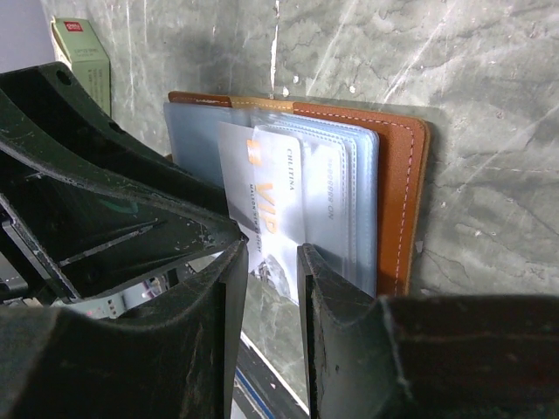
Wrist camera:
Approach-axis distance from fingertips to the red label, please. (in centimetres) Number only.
24.1
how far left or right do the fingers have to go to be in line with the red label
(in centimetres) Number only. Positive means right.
-19.2
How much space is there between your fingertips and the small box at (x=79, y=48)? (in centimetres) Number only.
28.5
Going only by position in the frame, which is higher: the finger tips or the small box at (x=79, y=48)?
the small box at (x=79, y=48)
